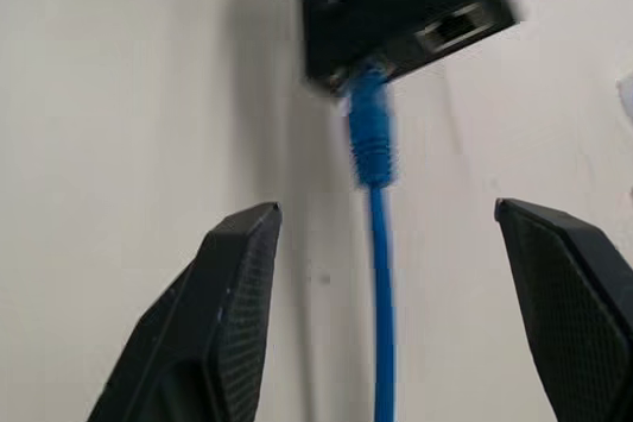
What's the z-distance of the port at (x=469, y=21) from the camera?

13.7 centimeters.

Quick question, how long is the port at (x=469, y=21)?

2.1 centimeters.

